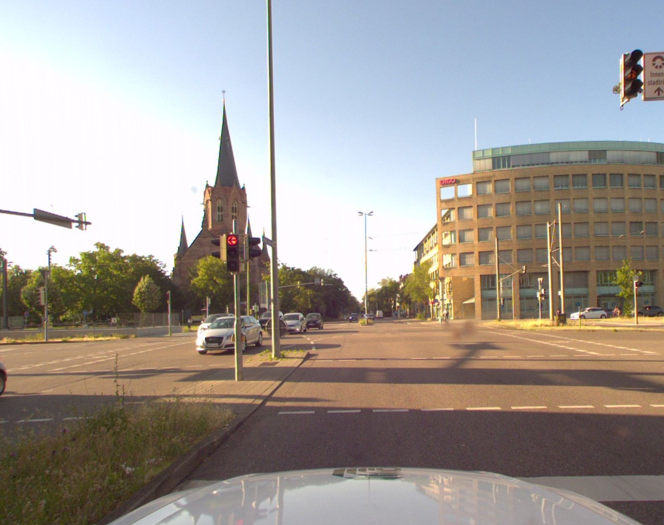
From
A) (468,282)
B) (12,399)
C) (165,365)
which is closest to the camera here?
(12,399)

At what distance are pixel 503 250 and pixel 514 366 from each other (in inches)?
2209

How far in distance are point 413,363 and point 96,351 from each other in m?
16.6

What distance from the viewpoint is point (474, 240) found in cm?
6320

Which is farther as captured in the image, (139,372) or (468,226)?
(468,226)

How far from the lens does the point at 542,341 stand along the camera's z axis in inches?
643

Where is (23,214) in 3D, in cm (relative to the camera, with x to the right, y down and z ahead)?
(-1286, -189, 1901)

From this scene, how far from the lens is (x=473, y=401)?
6474 mm

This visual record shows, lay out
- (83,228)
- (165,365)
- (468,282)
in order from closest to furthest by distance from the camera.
(165,365) < (83,228) < (468,282)

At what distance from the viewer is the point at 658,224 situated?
59997mm

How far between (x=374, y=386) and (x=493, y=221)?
59943 millimetres

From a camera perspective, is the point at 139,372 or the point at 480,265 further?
the point at 480,265

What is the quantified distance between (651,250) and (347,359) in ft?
218

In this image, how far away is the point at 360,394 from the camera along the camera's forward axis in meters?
7.26

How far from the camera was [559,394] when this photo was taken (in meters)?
6.70

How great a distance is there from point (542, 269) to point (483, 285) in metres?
8.86

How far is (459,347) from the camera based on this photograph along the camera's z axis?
1462 cm

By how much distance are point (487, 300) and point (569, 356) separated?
2106 inches

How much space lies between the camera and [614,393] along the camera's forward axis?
657 centimetres

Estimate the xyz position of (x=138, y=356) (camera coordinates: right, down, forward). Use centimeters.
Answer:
(-766, 376, 1708)

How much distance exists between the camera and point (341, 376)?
932 centimetres

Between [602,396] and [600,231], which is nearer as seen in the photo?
[602,396]

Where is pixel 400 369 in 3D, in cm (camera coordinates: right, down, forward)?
(171, 259, 997)
